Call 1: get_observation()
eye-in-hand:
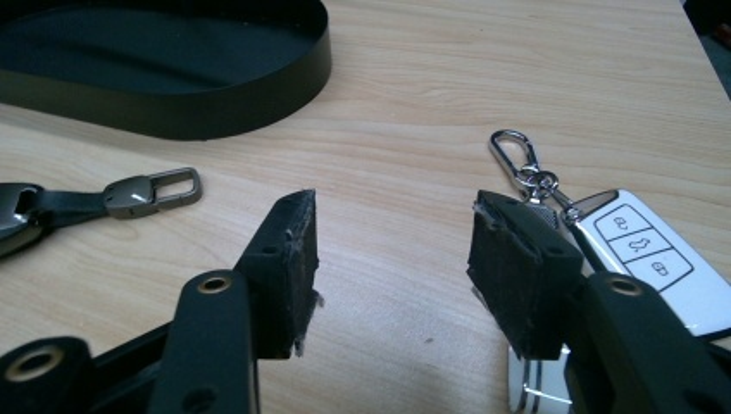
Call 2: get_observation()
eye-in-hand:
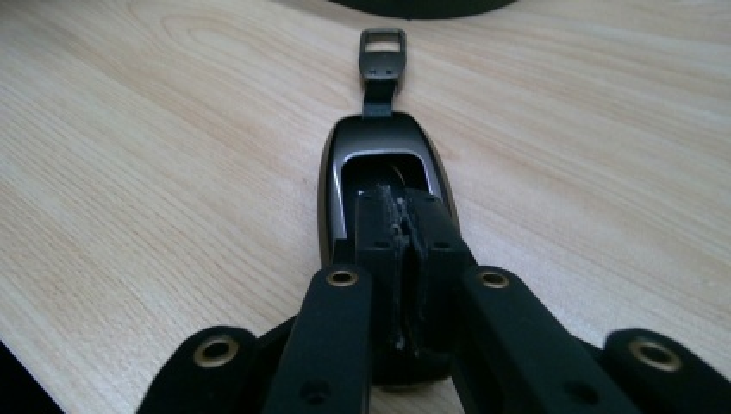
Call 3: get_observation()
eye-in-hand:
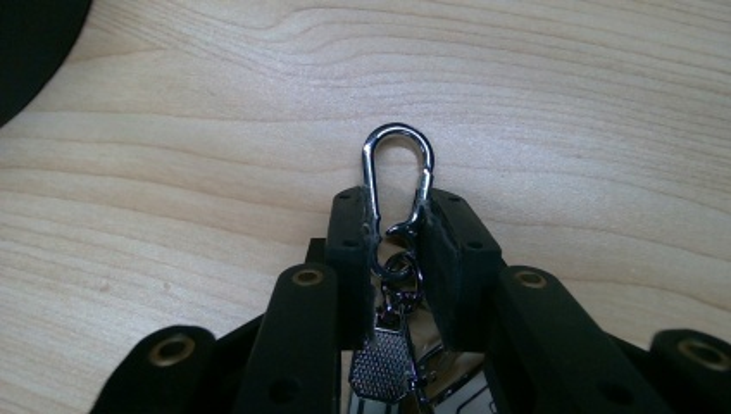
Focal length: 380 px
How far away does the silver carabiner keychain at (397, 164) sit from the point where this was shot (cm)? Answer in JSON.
{"answer_cm": 11.5}
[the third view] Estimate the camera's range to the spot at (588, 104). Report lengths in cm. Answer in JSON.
{"answer_cm": 11.4}
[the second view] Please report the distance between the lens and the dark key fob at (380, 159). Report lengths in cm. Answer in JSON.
{"answer_cm": 10.1}
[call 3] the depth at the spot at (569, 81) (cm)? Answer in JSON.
{"answer_cm": 11.5}
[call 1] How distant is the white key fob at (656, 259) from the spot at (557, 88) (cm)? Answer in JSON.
{"answer_cm": 14.0}
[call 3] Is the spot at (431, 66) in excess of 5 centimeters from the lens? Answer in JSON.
{"answer": true}
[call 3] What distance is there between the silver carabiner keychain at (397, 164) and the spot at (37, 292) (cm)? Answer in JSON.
{"answer_cm": 11.8}
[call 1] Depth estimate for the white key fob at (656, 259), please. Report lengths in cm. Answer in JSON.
{"answer_cm": 13.6}
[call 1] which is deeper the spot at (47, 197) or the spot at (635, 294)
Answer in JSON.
{"answer": "spot at (47, 197)"}
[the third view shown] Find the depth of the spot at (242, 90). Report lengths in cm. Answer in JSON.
{"answer_cm": 12.0}
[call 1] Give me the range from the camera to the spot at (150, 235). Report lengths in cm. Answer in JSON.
{"answer_cm": 16.8}
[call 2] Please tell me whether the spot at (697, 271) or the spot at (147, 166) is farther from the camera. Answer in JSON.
{"answer": "spot at (147, 166)"}
